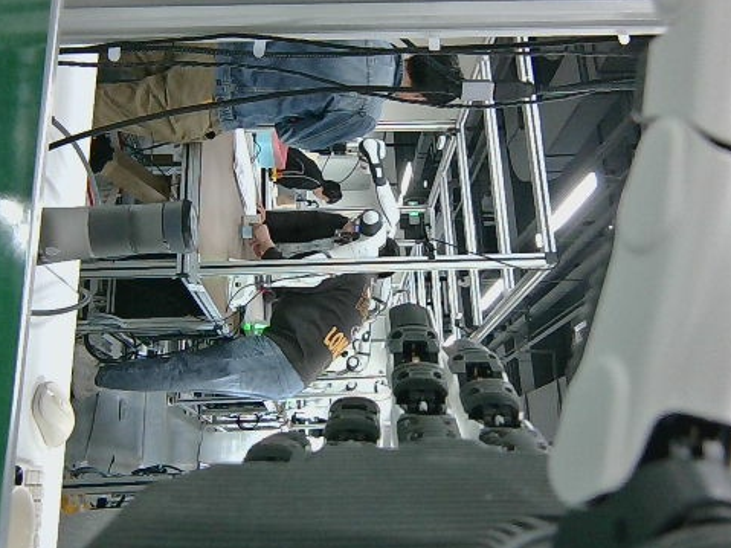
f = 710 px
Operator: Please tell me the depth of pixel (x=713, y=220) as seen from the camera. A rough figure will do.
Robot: That's 3 inches.
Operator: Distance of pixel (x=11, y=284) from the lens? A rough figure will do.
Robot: Around 11 inches.
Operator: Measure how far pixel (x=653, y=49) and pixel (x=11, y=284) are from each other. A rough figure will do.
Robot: The distance is about 10 inches.
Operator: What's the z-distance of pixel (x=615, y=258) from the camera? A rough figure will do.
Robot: I'd estimate 3 inches.
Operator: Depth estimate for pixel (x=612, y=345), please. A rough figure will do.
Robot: Maybe 3 inches.
